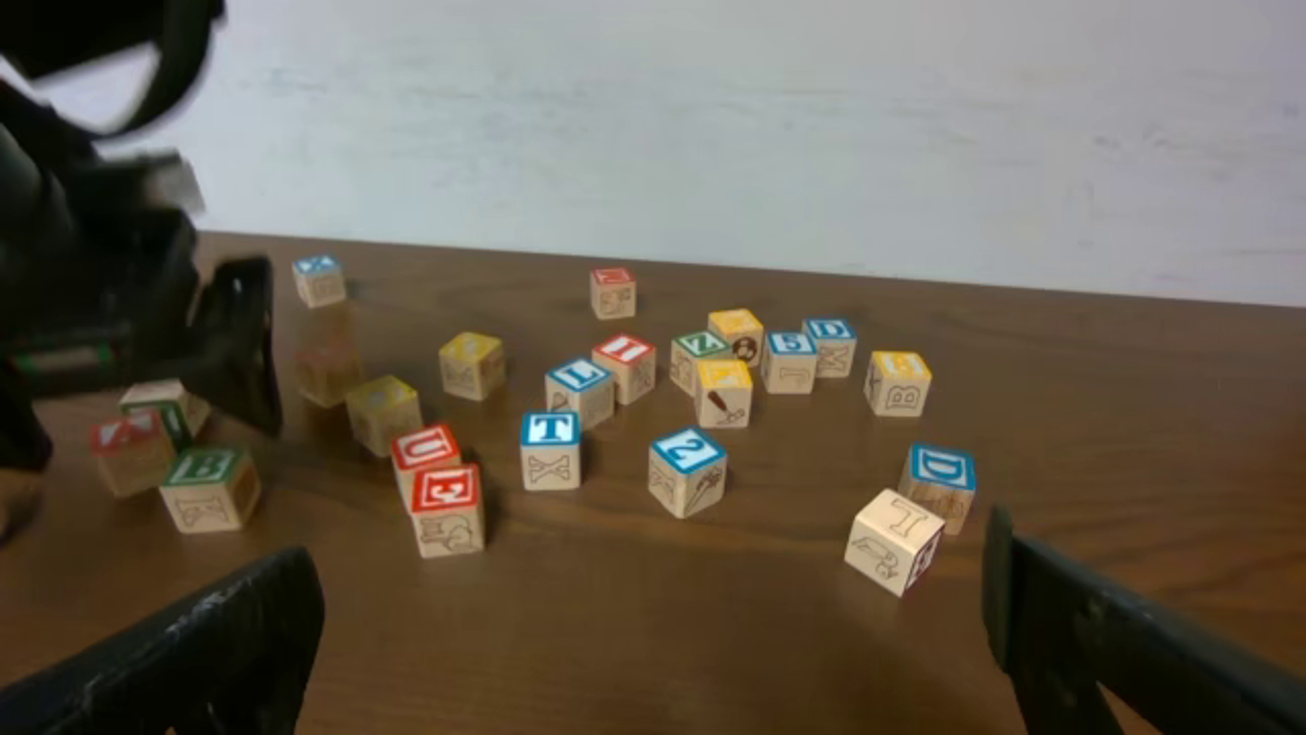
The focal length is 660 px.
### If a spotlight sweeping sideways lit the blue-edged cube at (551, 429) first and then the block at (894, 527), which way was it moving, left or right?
right

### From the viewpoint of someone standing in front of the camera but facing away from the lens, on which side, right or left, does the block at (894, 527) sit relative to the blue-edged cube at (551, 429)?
right

